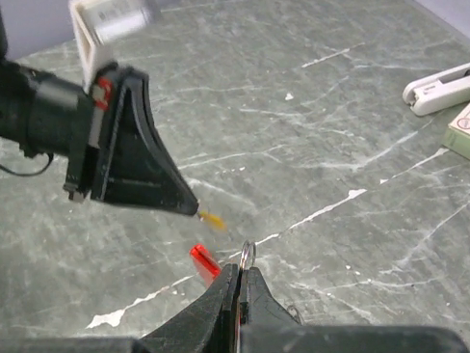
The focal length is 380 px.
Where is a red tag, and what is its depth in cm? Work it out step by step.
Location: (103, 87)
Edge pixels: (99, 107), (105, 79)
Apparent span = sqrt((105 - 99)**2 + (107 - 79)**2) = 29 px
Real span ~ 1.9 cm
Depth = focal length * real span / apparent span = 380 * 1.9 / 29 = 24.9 cm
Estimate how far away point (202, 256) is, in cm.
37.8
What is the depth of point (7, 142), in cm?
52.2
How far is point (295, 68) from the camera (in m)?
0.545
